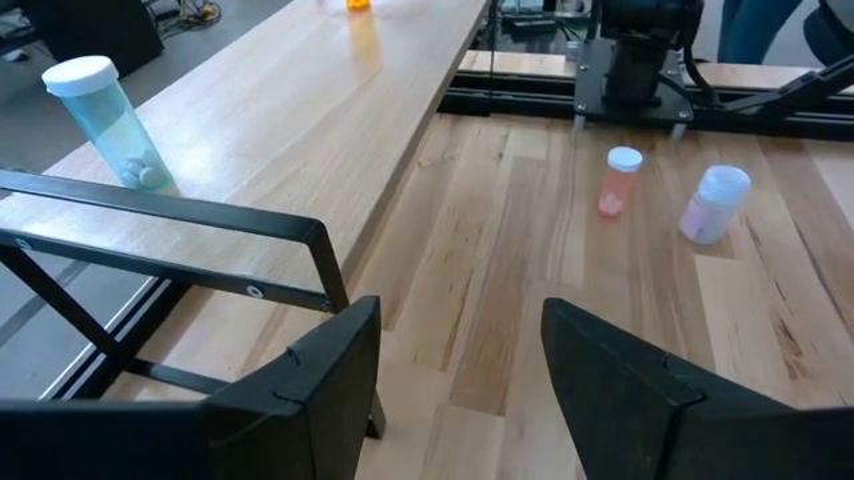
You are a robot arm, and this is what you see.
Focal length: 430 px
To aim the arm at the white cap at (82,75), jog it 15.6 centimetres left and 6.0 centimetres up.
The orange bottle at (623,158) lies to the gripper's right.
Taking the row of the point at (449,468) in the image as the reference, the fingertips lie above it.
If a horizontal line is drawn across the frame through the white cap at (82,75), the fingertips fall below it.
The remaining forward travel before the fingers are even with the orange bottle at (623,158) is 26.5 centimetres.
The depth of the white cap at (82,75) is 17.8 centimetres.
